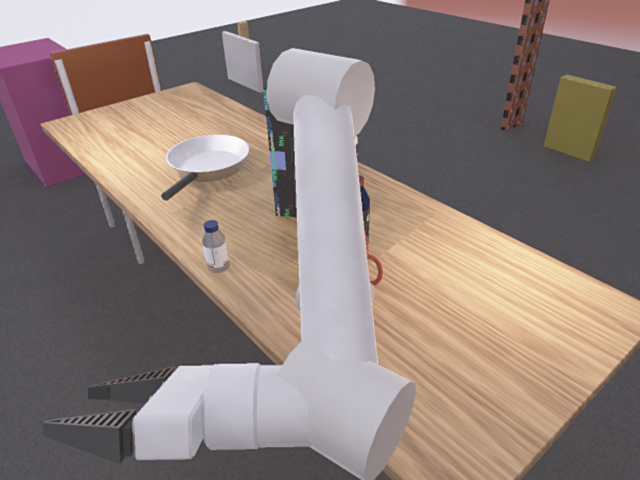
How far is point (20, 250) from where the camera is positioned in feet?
7.920

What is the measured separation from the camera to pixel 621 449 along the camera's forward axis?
151.3 cm

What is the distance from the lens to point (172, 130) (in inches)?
68.33

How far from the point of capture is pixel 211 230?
1.058m

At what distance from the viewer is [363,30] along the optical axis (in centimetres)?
543.9

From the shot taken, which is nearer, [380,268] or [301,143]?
[301,143]

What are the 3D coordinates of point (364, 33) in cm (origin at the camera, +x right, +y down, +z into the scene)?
(46.6, -216.3, 534.1)

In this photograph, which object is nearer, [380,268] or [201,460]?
[380,268]

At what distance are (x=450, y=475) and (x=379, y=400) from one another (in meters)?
0.426

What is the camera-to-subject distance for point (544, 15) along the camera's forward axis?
117.72 inches

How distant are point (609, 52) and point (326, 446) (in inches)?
206.46

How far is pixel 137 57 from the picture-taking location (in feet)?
7.426

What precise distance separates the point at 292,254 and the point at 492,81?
3.492 m

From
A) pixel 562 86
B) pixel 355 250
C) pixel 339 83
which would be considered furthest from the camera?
pixel 562 86

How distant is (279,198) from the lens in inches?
49.38

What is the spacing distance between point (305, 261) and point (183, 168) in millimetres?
1117

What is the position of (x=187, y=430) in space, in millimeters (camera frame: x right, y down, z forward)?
(-98, 140, 376)
